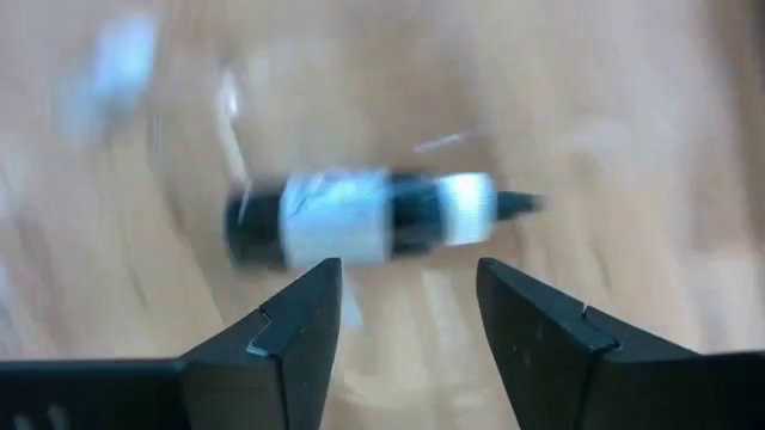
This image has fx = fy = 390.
Q: how far ahead along the gripper direction is the dark bottle
1: 1.6 inches
2: 1.1 inches
3: 2.2 inches
A: 1
Q: need to line up on the dark bottle, how much each way
Measure in inches.
A: left: 0.6 inches and up: 0.2 inches
